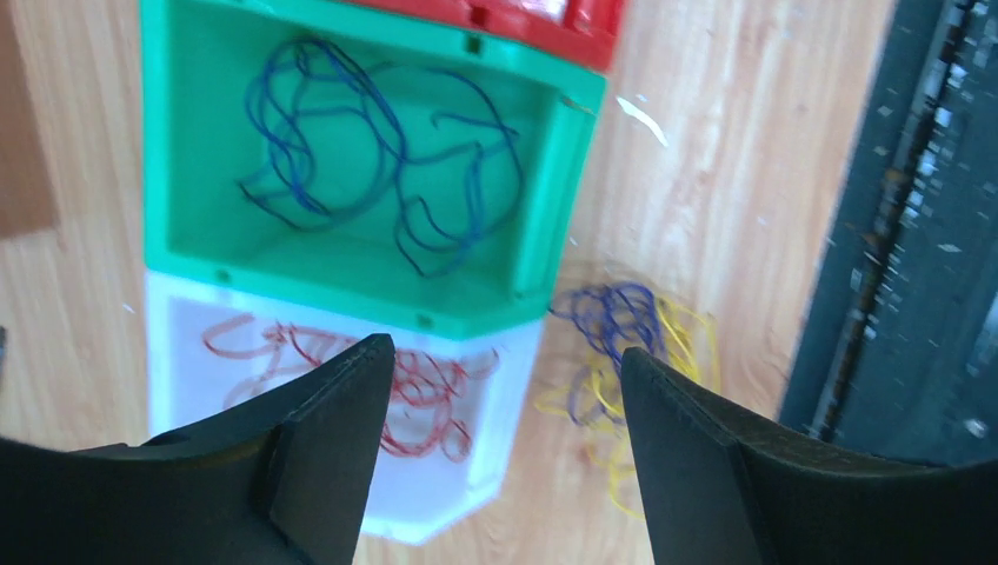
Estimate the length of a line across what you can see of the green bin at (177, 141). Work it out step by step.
Real size ≈ 18.2 cm
Edges: (145, 113), (571, 210)
Size in the image = √((571 − 145)² + (210 − 113)²) = 437 px
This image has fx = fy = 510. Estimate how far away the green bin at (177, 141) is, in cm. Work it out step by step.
Depth = focal length × real size ÷ size in the image = 510 × 18.2 ÷ 437 = 21.2 cm
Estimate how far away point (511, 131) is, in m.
0.265
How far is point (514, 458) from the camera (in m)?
0.338
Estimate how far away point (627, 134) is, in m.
0.266
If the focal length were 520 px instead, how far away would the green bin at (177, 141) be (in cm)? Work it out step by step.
Depth = focal length × real size ÷ size in the image = 520 × 18.2 ÷ 437 = 21.7 cm
